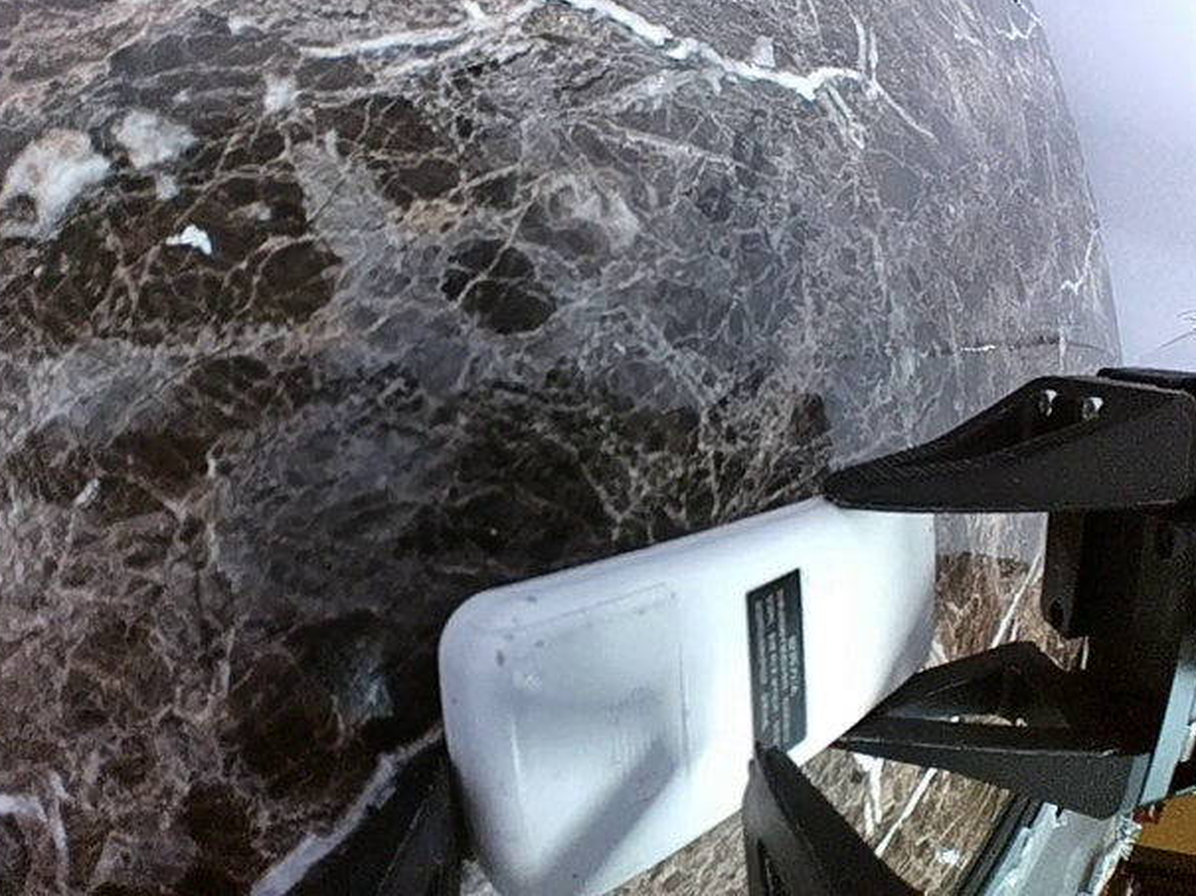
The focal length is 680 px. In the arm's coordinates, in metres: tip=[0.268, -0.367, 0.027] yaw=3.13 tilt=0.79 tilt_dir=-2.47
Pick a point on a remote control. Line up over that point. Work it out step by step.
Remote control: pixel (655, 689)
Going straight down, the gripper lands at: (604, 783)
Error right in the image ≈ 0.009 m
Error up in the image ≈ 0.013 m
Image right, in the arm's axes = (cos(yaw), sin(yaw)) = (cos(3.13), sin(3.13)) = (-1.000, 0.012)
Image up, in the arm's axes = (-sin(yaw), cos(yaw)) = (-0.012, -1.000)
Move = error right * image right + error up * image up = 0.009 * (-1.000, 0.012) + 0.013 * (-0.012, -1.000) = (-0.009, -0.013) m
New position = tip + move = (0.268, -0.367) + (-0.009, -0.013) = (0.259, -0.380) m
Length of the move = sqrt((-0.009)^2 + (-0.013)^2) = 0.016 m
Lined up to begin with (within 0.02 m)? 0.016 < 0.02, so yes
